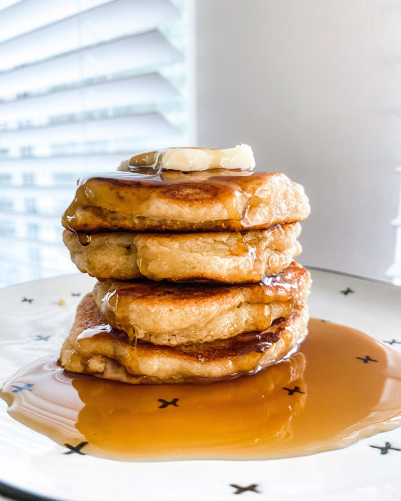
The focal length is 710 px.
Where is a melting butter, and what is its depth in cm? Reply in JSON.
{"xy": [193, 159], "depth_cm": 27.8}
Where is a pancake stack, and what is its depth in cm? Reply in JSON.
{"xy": [186, 269], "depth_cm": 25.8}
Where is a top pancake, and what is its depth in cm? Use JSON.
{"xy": [184, 202], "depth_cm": 25.4}
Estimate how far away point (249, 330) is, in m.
0.27
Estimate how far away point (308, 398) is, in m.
0.25
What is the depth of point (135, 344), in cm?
26.2
